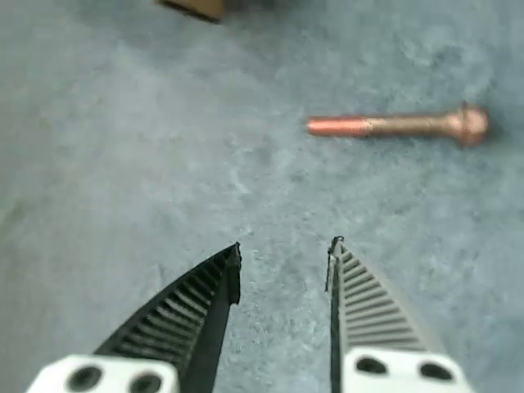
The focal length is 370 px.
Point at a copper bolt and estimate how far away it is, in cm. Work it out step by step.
Pixel: (467, 123)
Endpoints: (308, 124), (488, 124)
Size in the image = 488 - 308 = 180 px
True size: about 7.6 cm
Depth = focal length * true size / size in the image = 370 * 7.6 / 180 = 15.6 cm
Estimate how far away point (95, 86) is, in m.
0.238
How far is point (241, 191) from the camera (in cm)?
21.2
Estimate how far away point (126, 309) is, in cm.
27.3
